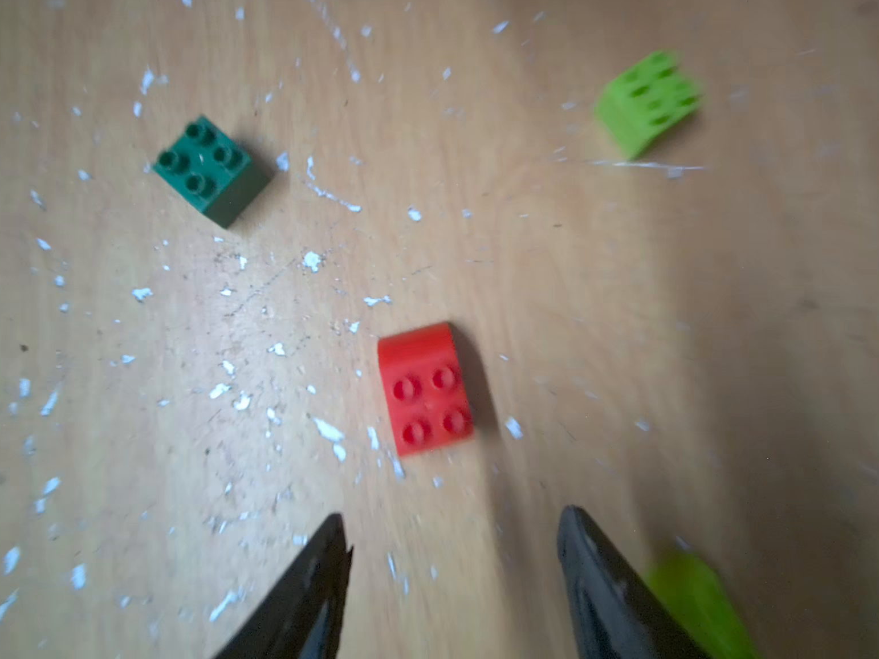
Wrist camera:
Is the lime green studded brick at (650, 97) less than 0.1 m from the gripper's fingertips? no
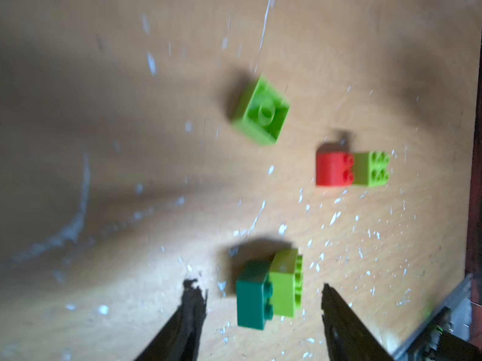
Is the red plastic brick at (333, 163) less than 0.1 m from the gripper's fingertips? no
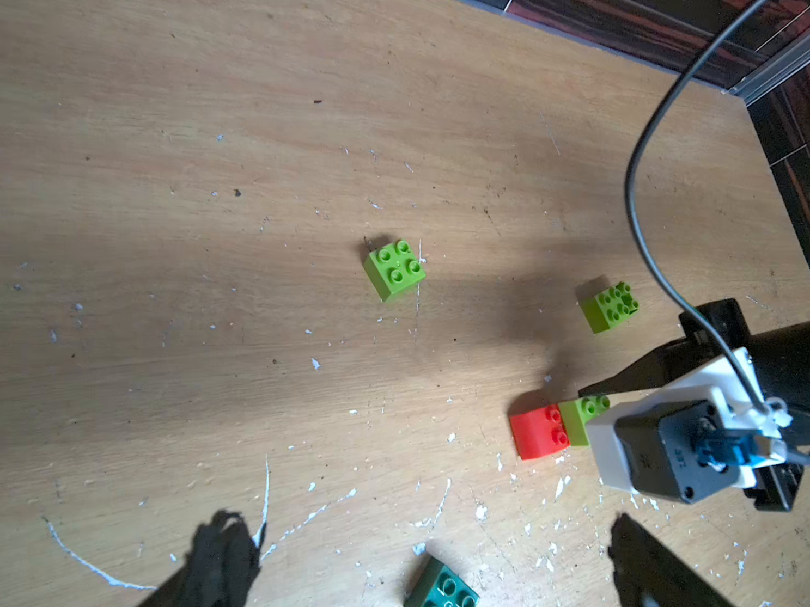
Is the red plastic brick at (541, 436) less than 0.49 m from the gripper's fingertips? yes
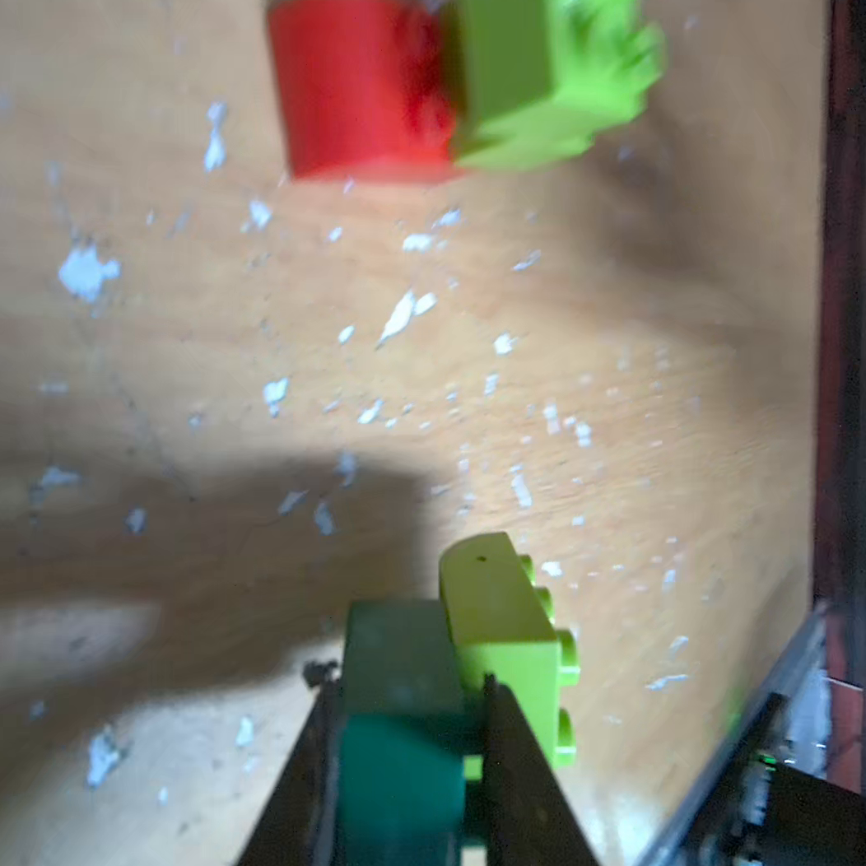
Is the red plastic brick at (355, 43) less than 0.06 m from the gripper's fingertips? no
